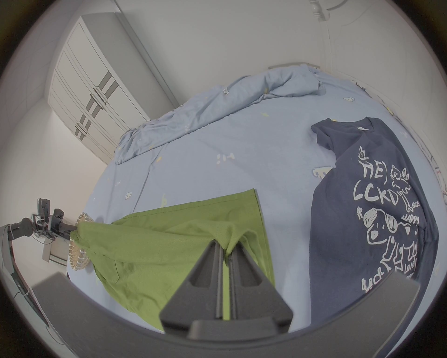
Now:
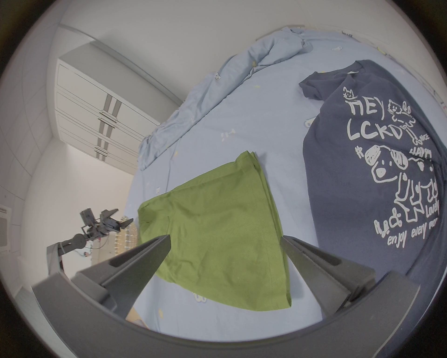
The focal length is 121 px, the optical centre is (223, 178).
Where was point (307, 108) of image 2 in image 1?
[317, 156]
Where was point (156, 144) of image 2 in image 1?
[139, 141]
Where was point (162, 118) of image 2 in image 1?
[153, 115]
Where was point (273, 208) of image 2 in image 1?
[269, 259]
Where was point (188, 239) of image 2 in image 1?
[158, 272]
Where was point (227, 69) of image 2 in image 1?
[238, 87]
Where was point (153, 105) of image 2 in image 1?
[149, 98]
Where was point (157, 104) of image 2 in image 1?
[153, 98]
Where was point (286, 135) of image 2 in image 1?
[291, 179]
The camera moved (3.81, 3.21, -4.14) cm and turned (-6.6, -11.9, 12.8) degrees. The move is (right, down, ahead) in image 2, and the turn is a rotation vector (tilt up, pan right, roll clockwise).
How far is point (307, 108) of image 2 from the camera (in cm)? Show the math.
Match in image 1: (317, 156)
Lens distortion: too large to triangulate
Depth ≈ 20.1 cm
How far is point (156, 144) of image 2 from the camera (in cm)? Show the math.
Match in image 1: (139, 141)
Lens distortion: too large to triangulate
Depth ≈ 75.8 cm
